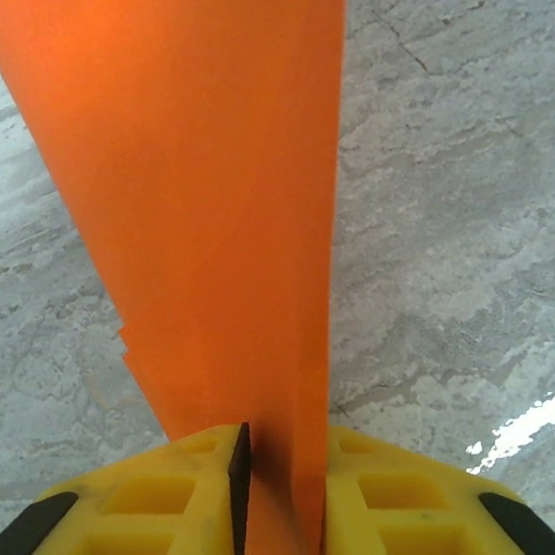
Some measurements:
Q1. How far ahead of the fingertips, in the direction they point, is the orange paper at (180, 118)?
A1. 50mm

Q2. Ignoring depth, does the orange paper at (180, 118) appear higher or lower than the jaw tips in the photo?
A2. higher

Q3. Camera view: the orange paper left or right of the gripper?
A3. left

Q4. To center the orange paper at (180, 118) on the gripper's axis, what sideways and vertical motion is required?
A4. 24mm to the left / 59mm up

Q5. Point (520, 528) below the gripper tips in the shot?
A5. yes

